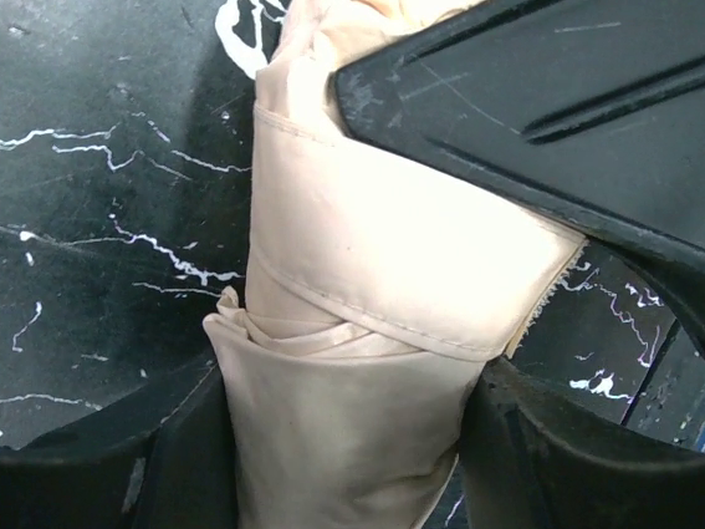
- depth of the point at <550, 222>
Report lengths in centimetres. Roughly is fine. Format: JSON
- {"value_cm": 10}
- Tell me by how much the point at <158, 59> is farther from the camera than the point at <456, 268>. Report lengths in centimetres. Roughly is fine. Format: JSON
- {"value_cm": 2}
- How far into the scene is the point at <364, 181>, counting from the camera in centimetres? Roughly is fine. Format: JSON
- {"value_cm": 10}
